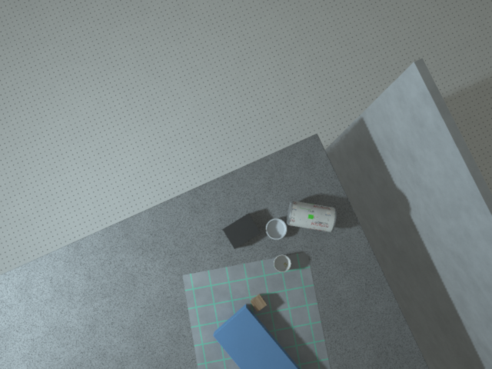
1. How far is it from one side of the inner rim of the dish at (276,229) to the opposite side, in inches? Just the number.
2.0
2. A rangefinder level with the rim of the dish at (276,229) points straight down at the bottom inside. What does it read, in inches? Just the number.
0.7
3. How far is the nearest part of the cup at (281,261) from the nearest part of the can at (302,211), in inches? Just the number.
3.2
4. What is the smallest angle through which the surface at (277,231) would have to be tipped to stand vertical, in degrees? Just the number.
89
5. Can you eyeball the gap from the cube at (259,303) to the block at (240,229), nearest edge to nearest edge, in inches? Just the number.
5.4
